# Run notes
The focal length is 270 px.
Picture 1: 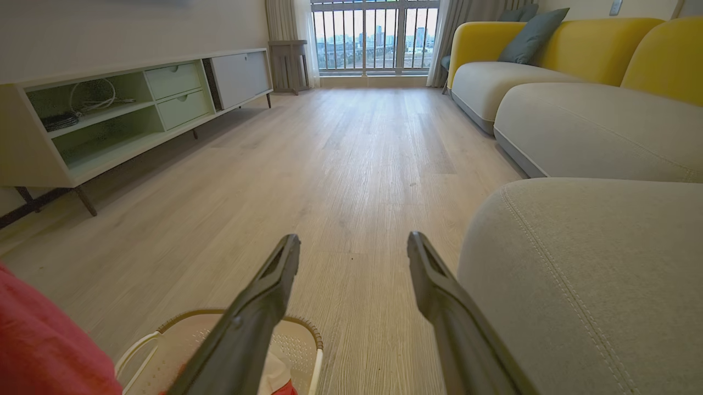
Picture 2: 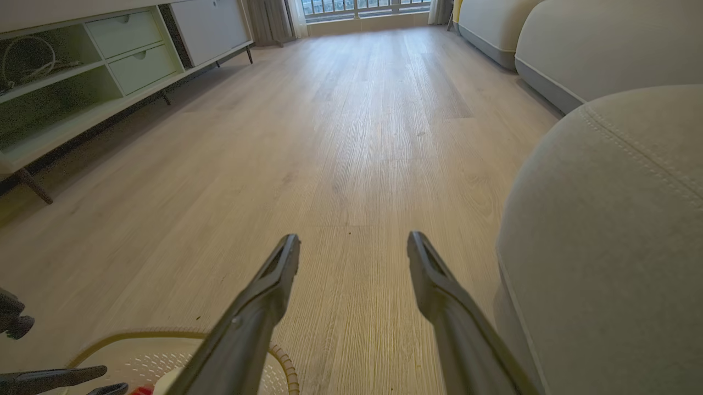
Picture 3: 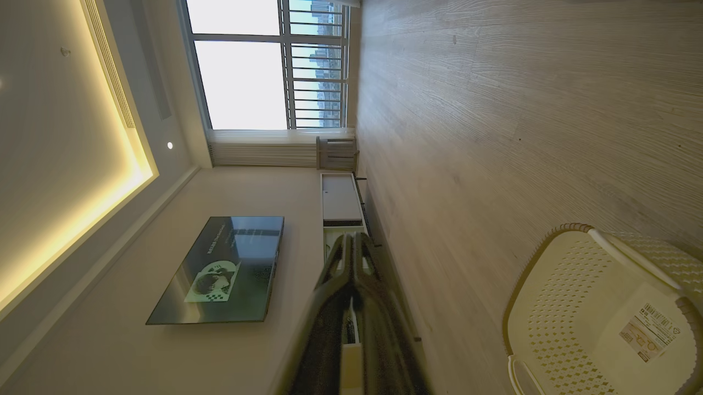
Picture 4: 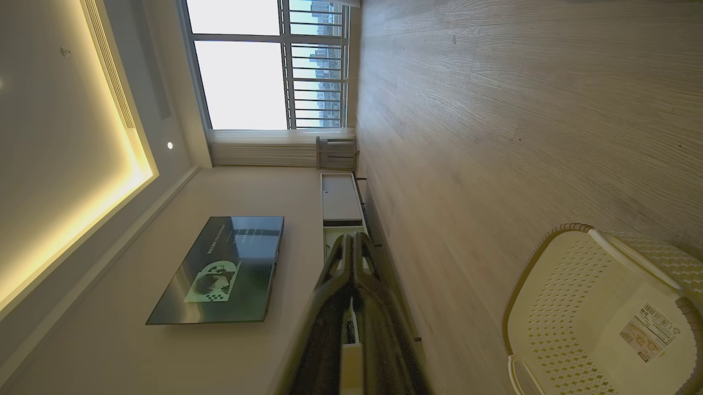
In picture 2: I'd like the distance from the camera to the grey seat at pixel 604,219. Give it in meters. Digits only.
0.20
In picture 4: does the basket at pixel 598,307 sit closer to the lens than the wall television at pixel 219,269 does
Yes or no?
Yes.
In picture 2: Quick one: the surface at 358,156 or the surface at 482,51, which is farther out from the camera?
surface at 482,51
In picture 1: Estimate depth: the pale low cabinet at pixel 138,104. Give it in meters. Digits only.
1.26
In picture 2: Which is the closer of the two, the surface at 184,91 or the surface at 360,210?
surface at 360,210
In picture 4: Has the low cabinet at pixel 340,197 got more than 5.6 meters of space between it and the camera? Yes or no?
No.
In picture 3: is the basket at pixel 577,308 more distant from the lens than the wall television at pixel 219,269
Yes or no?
No.
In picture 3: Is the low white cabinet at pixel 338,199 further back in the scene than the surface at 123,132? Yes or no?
No.
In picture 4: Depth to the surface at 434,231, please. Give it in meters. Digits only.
1.24
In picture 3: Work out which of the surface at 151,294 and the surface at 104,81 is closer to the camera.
surface at 151,294
